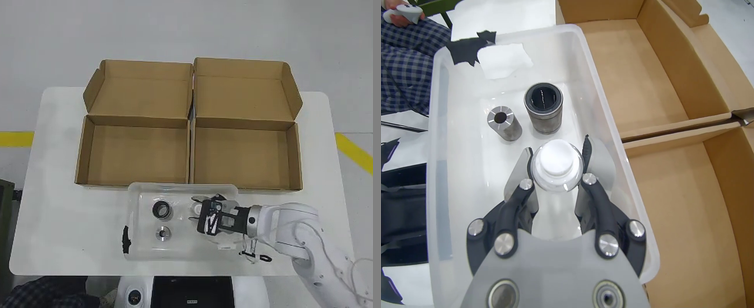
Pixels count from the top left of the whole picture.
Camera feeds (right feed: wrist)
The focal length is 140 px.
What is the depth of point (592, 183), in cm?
8.6
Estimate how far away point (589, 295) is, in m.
0.044
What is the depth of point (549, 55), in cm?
21.3
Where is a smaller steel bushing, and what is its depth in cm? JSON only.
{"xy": [504, 123], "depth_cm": 19.6}
